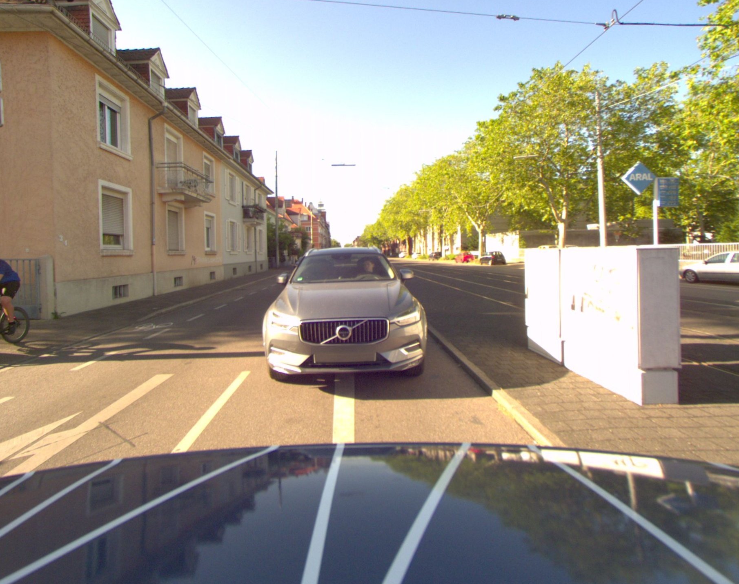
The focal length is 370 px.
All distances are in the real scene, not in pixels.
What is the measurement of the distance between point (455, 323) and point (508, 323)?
3.48ft

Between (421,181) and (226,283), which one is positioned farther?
(421,181)

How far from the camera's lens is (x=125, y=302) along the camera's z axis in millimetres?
11637

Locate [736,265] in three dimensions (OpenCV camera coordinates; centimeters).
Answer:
(1411, -112, 1562)

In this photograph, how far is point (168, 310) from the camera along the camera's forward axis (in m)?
10.9

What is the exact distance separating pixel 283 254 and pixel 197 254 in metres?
26.7

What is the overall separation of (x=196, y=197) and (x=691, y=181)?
58.2 m

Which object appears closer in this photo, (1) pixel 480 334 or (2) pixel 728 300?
(1) pixel 480 334

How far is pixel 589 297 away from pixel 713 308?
8.28 meters

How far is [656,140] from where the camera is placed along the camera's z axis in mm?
26684

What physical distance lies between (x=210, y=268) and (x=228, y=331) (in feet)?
40.2

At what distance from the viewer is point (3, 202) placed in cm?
832

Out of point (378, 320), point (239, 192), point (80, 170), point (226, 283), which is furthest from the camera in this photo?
point (239, 192)

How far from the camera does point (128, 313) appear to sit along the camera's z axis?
10.4 m

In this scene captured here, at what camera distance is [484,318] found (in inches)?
343

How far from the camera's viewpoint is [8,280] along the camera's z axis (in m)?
6.21

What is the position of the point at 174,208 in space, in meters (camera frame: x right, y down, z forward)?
(-8.46, -3.60, 15.12)

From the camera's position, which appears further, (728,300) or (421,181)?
(421,181)

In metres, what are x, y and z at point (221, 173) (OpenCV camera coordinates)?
(-8.89, -7.01, 20.78)

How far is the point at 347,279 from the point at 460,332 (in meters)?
2.39

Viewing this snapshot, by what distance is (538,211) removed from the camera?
39709 millimetres

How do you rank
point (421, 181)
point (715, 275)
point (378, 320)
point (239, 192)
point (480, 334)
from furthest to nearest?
point (421, 181) > point (239, 192) > point (715, 275) > point (480, 334) > point (378, 320)

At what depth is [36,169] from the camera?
8.30m
